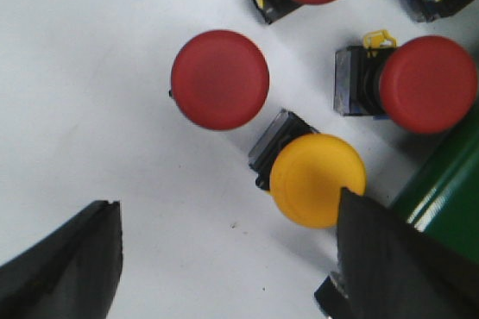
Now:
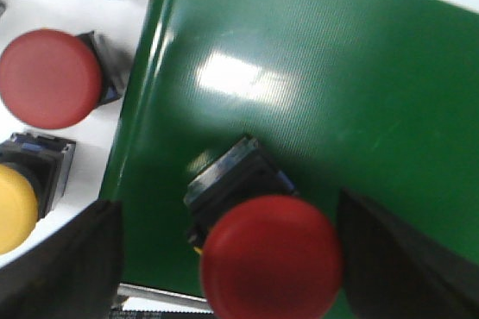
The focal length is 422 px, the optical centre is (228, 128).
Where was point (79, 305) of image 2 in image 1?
on the gripper
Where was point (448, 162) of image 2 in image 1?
out of view
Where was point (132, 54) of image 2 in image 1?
hidden
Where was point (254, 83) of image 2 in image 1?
out of view
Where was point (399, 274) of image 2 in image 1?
on the gripper
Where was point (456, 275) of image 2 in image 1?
on the gripper
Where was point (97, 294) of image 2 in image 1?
on the gripper
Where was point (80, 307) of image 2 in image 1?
on the gripper
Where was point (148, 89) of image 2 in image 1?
out of view
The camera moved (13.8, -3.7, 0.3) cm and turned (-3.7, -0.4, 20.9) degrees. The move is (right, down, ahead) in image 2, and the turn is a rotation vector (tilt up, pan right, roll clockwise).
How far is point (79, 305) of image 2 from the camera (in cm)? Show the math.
Match in image 1: it moves with the camera, so can't triangulate
Estimated depth ≈ 8.8 cm
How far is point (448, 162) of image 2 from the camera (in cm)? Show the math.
Match in image 1: out of view, so can't triangulate
Estimated depth ≈ 19.2 cm
